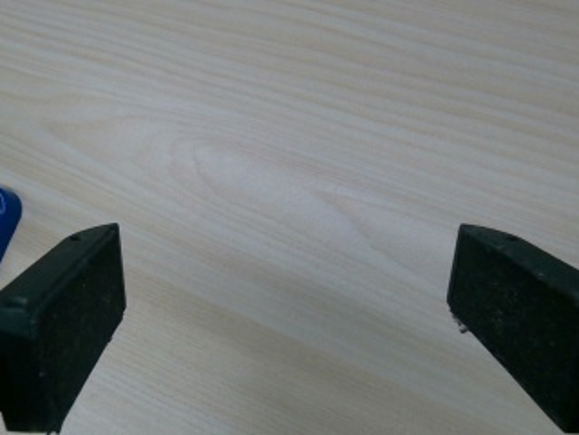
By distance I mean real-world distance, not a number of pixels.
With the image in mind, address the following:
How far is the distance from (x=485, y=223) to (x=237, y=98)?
0.464 feet

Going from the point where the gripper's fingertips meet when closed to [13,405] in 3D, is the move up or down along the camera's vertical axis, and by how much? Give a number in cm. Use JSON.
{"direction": "down", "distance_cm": 2.5}

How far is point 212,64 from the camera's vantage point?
227 millimetres

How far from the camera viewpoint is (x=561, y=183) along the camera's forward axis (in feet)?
0.657

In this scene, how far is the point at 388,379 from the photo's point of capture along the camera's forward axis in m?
0.170

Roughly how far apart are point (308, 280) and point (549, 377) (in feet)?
0.376

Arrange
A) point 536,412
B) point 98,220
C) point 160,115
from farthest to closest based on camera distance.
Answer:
point 160,115 > point 98,220 > point 536,412

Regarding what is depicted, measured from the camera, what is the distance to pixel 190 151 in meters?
0.207

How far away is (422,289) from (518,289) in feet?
0.341

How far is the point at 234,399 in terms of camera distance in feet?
0.545

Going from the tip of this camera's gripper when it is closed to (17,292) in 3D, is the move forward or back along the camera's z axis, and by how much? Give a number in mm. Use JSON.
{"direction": "back", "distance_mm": 51}

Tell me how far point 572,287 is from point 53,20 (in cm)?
29.9

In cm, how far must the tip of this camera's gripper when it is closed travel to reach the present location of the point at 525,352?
6.1

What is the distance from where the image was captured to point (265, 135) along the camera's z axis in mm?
210

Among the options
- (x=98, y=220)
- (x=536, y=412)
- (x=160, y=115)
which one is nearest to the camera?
(x=536, y=412)

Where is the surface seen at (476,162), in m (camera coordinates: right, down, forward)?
(0.092, -0.028, 0.204)

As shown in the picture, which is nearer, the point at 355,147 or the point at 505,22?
the point at 355,147

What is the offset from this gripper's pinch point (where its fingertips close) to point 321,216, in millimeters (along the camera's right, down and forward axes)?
(17, -7, 82)

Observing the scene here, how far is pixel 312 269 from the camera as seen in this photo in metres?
0.185

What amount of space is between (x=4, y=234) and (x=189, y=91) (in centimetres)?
12.4

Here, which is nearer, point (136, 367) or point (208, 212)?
point (136, 367)

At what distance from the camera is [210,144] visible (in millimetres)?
208

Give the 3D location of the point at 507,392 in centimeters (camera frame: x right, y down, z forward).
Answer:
(8.8, 7.1, 16.8)

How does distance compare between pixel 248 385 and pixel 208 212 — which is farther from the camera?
pixel 208 212

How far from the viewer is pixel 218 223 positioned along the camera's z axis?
0.633 feet

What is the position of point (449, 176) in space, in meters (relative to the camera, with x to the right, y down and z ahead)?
(0.078, -0.020, 0.202)

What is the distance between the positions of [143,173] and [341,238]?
0.107 meters
